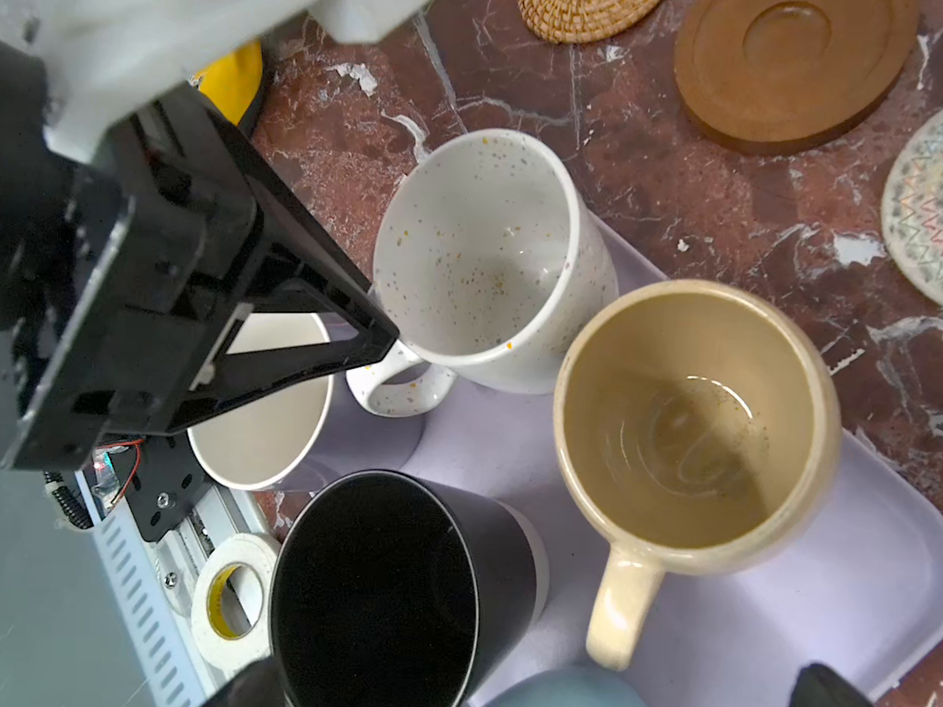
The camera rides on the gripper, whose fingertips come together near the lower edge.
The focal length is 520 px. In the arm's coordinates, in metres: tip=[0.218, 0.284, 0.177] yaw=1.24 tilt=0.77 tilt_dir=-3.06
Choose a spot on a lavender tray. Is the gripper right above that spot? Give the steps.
Lavender tray: at (876, 578)
Going straight down, the gripper lands at: (628, 610)
Gap right in the picture ≈ 0.088 m
Gap up in the picture ≈ 0.007 m
Picture right, in the arm's axes = (cos(yaw), sin(yaw)) = (cos(1.24), sin(1.24)) = (0.325, 0.946)
Picture up, in the arm's axes = (-sin(yaw), cos(yaw)) = (-0.946, 0.325)
Move = gap right × picture right + gap up × picture up = 0.088 × (0.325, 0.946) + 0.007 × (-0.946, 0.325) = (0.022, 0.086) m
Target = tip + move = (0.218, 0.284) + (0.022, 0.086) = (0.240, 0.370) m
Length of the move = √(0.022² + 0.086²) = 0.089 m
Lined up (within 0.02 m)? 0.089 ≥ 0.02, so no
